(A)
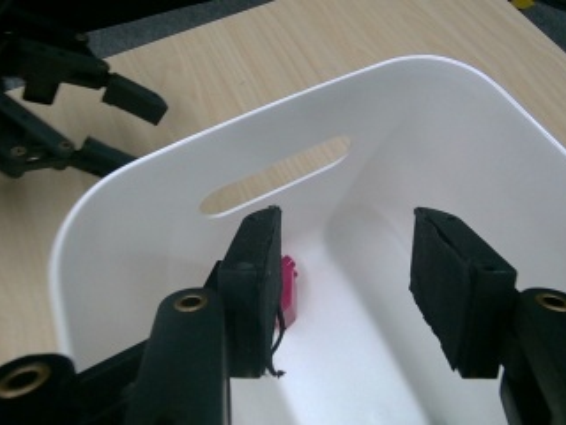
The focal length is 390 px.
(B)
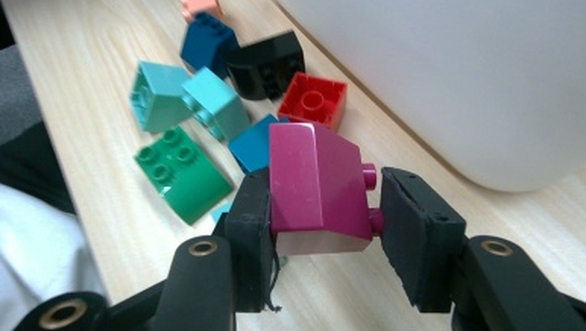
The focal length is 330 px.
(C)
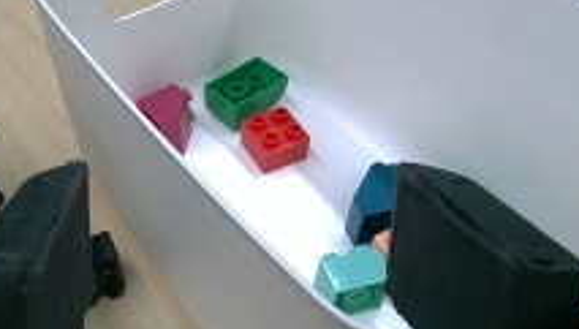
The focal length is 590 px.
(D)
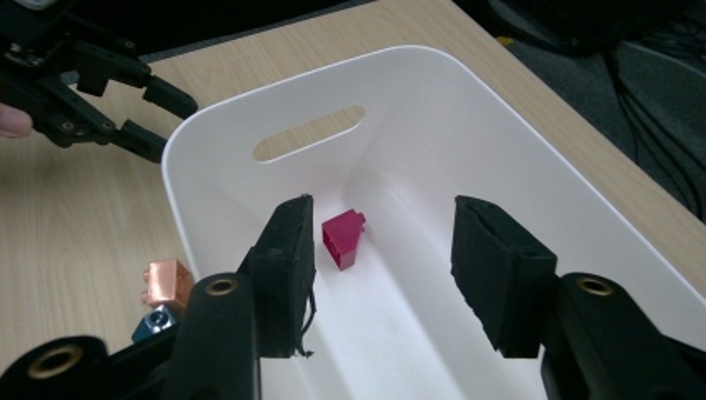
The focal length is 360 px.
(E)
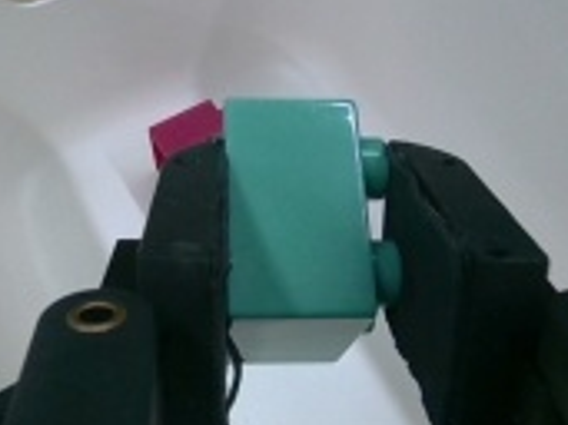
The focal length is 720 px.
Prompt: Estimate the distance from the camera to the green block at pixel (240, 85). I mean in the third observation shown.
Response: 39 cm.

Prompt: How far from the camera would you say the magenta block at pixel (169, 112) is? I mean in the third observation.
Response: 36 cm.

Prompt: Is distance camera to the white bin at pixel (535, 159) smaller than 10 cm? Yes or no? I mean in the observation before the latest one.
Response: No.

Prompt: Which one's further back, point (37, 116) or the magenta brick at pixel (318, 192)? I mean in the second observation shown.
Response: Point (37, 116).

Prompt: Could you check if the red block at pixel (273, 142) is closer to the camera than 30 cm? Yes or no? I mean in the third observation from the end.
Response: No.

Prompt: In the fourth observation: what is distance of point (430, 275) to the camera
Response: 30 cm.

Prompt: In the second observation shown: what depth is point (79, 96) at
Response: 24 cm.

